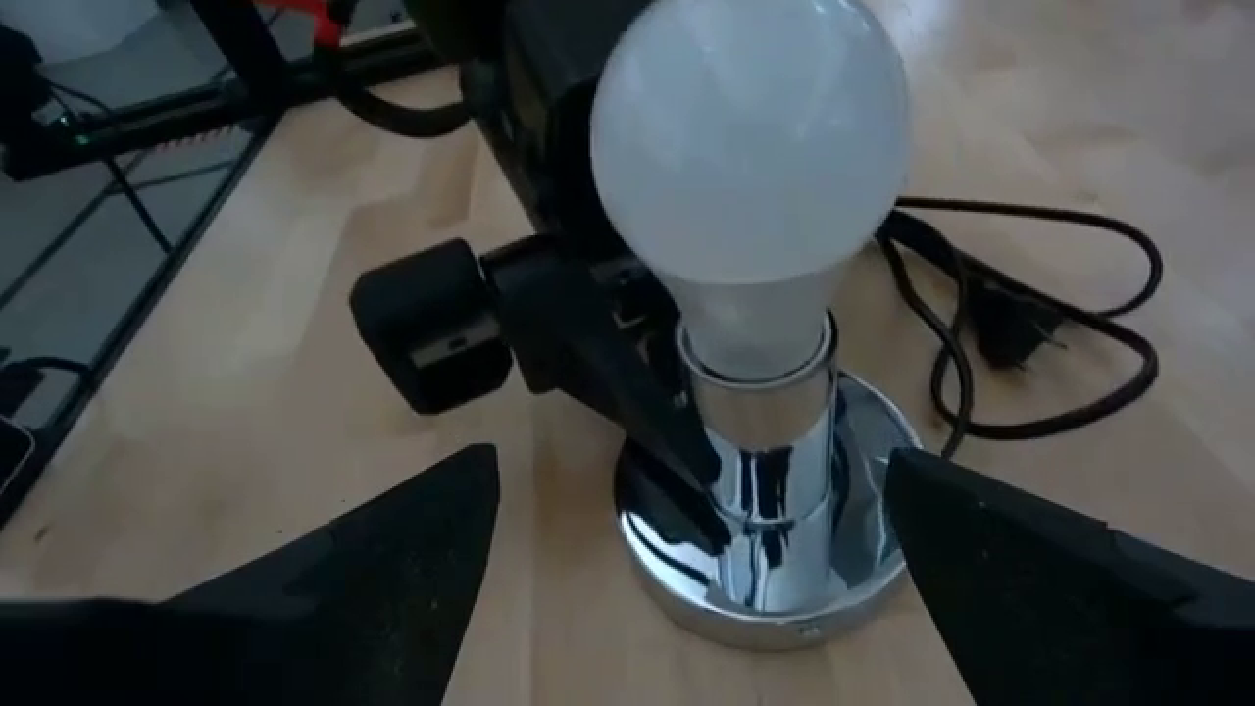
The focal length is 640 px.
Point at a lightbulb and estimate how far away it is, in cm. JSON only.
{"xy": [752, 130], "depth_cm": 10.9}
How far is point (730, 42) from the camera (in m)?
0.108
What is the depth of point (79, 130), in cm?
61.2
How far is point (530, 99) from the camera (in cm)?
17.7
